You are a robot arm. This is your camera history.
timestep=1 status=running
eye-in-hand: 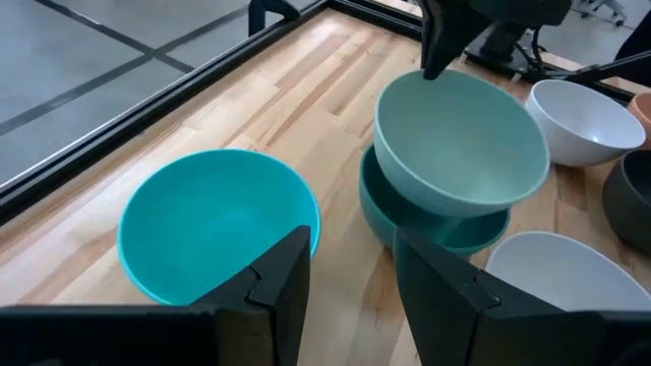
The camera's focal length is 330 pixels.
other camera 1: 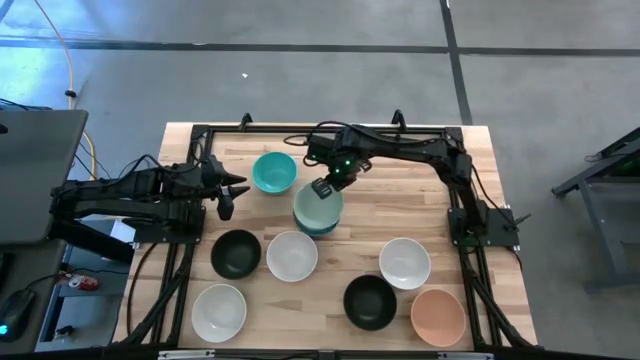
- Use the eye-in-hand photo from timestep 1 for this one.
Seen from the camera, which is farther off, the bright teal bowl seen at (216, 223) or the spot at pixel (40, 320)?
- Farther: the bright teal bowl seen at (216, 223)
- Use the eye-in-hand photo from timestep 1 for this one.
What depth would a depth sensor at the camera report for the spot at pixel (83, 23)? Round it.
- Depth: 83 inches.
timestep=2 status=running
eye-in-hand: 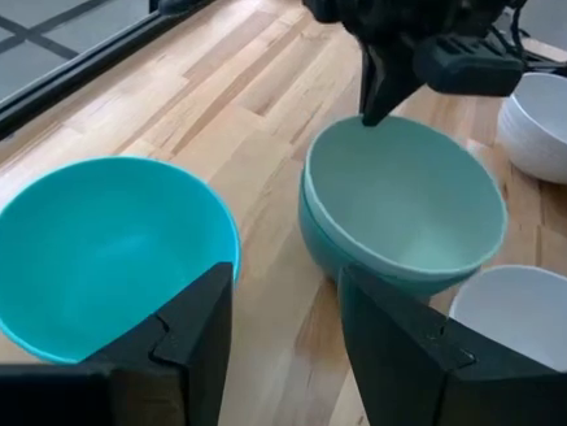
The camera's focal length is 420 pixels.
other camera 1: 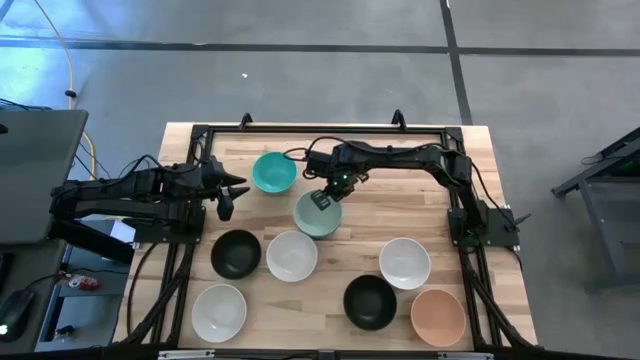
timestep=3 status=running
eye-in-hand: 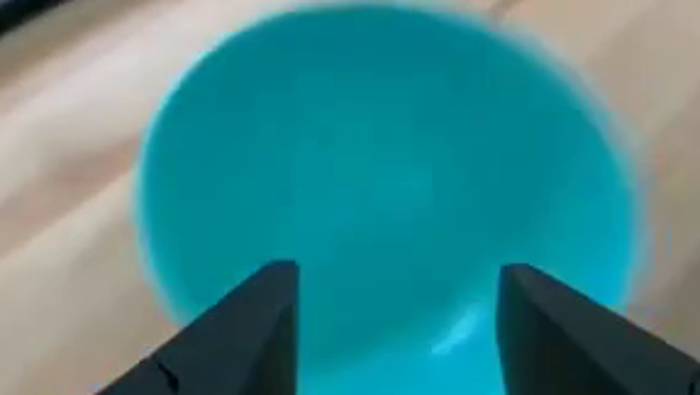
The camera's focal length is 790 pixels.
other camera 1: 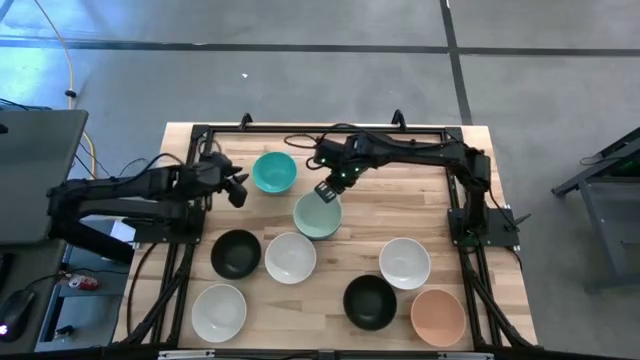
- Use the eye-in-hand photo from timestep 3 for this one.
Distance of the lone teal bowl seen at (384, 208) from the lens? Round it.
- That's 12 inches.
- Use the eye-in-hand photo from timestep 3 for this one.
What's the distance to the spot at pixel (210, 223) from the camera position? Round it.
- Roughly 10 inches from the viewpoint.
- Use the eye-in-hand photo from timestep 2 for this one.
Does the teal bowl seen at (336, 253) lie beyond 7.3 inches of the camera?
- yes
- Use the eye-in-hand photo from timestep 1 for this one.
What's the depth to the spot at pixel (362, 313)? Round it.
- About 12 inches from the camera.
